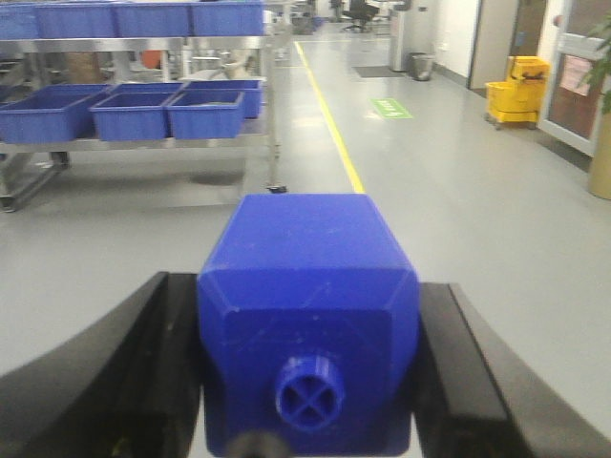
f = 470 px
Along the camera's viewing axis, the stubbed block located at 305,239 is 4.2in out.
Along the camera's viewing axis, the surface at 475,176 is 111.9in out.
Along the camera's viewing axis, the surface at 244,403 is 3.7in out.
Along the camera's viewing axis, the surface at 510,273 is 77.0in out.
